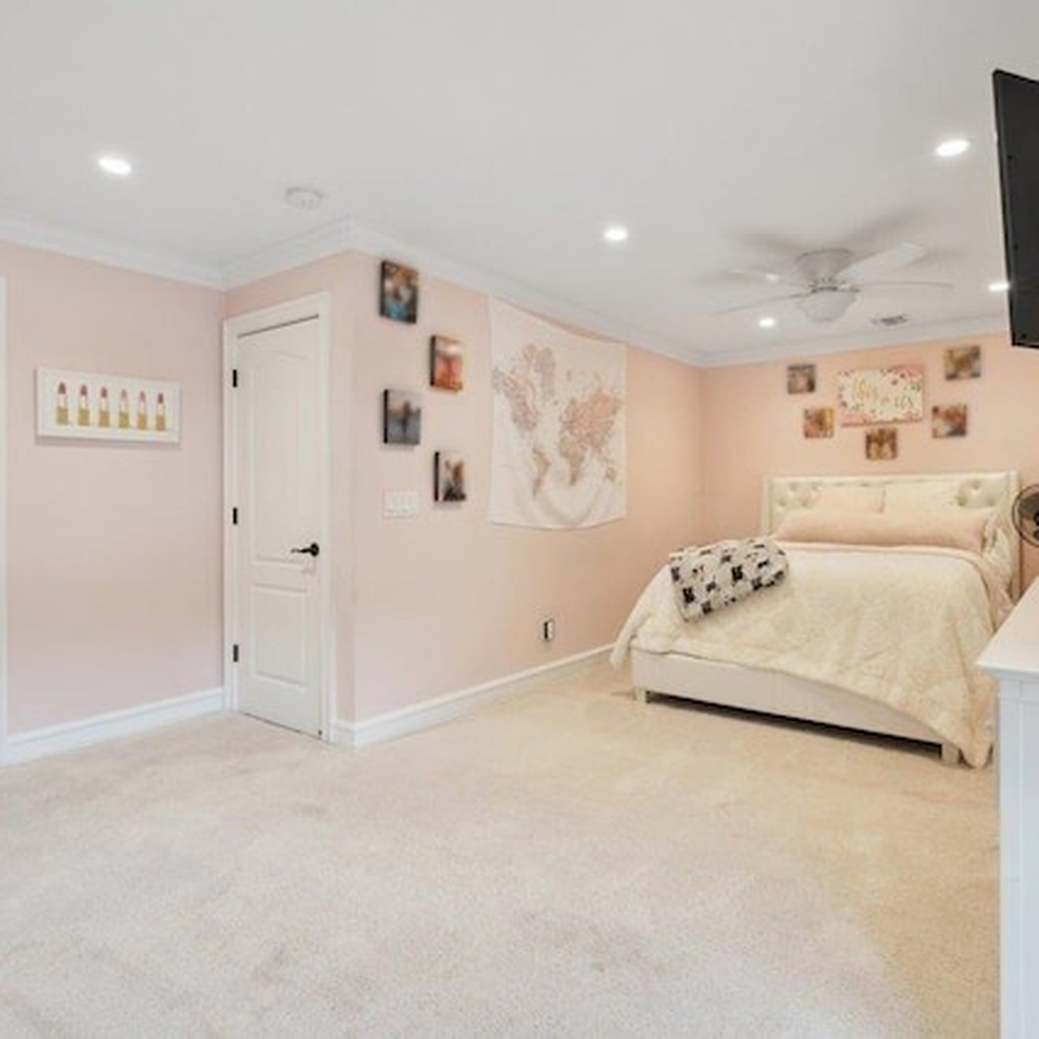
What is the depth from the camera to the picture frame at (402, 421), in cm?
343.8
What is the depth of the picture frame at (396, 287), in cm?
340.6
